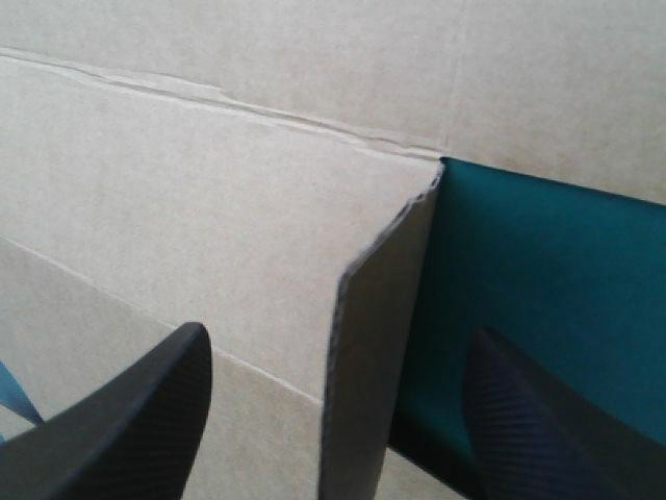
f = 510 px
Prompt: How far left or right should I steer the arm to line up with the teal-green cover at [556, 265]? Measure in inches.
Response: right 2.3in

Prompt: In the wrist-mounted camera's picture, how far above or below the tool's aim does the teal-green cover appear? Measure in inches.
Response: up 0.5in

Prompt: From the tips of the fingers, how far forward along the approach axis is the teal-green cover? Measure in inches.
Response: 1.0in

